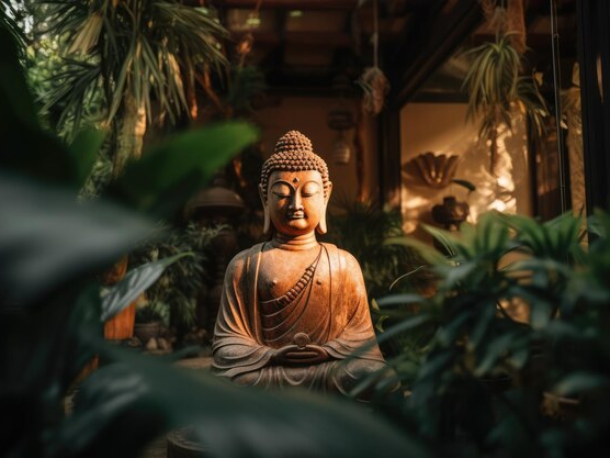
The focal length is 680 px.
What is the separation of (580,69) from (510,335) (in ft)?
6.68

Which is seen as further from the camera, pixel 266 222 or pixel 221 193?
pixel 221 193

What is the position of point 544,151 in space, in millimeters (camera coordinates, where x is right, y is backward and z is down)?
(1508, -4302, -490)

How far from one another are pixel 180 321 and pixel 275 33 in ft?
8.10

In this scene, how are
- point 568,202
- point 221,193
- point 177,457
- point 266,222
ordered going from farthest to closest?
point 221,193
point 568,202
point 266,222
point 177,457

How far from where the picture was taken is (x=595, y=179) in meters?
2.48

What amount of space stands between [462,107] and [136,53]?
3176 millimetres

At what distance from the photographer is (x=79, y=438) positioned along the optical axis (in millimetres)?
741

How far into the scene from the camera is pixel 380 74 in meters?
4.58

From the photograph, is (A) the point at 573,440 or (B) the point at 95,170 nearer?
(A) the point at 573,440

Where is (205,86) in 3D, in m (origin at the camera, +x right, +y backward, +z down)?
(-0.77, -5.31, -1.11)

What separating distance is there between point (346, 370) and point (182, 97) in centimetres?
236

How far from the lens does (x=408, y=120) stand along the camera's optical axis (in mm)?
6241

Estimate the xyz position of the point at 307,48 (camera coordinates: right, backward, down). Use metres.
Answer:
(0.02, -6.07, -1.60)

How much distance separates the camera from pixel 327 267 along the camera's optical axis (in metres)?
2.40

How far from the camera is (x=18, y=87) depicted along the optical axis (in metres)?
0.75

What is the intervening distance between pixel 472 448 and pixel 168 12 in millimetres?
3687

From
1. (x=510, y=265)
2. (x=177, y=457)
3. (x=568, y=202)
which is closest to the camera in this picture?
(x=510, y=265)

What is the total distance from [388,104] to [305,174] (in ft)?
12.7

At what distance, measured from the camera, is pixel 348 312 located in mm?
2403

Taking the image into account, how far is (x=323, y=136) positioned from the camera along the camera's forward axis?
6.38 metres

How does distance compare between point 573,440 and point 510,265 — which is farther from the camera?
point 510,265

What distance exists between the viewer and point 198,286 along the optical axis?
216 inches
